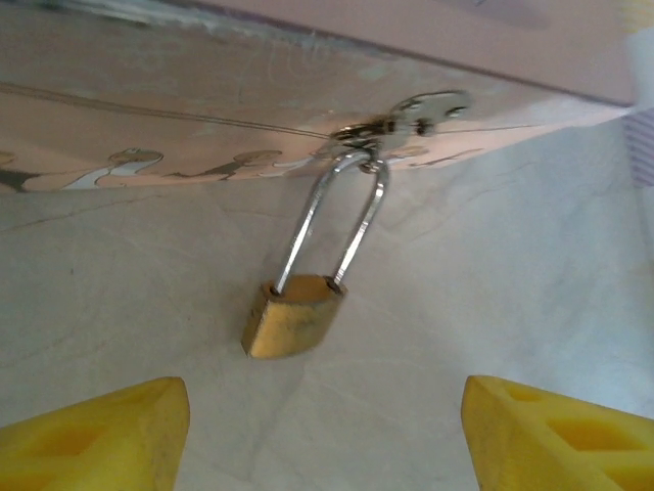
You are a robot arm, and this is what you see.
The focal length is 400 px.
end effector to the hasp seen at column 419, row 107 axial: 2.0 centimeters
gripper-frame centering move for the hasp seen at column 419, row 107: right by 2.0 centimeters, up by 6.2 centimeters
